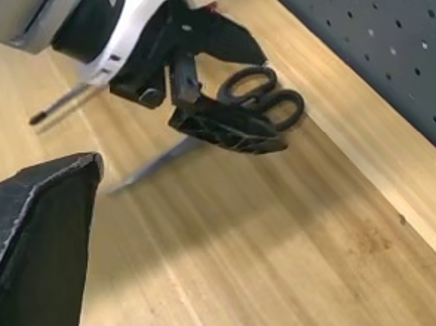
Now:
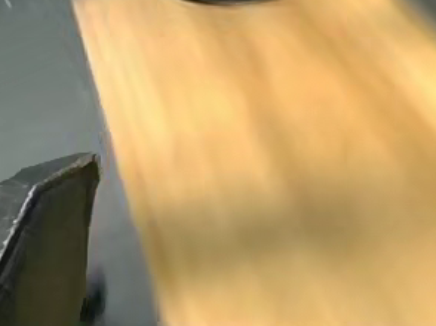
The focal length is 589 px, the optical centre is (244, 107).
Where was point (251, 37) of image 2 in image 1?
out of view
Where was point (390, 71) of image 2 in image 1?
hidden
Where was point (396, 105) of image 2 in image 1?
hidden
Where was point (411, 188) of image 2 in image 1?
hidden
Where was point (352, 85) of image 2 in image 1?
hidden
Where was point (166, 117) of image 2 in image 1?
out of view
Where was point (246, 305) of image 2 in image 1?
hidden
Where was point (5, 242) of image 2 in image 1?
on the gripper
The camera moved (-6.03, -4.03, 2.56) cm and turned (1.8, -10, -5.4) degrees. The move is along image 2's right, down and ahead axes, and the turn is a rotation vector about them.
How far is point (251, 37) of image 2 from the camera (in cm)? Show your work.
Same point in image 1: out of view, so can't triangulate
Estimated depth ≈ 53.2 cm
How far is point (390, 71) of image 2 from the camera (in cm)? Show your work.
Same point in image 1: hidden, so can't triangulate
Estimated depth ≈ 47.5 cm
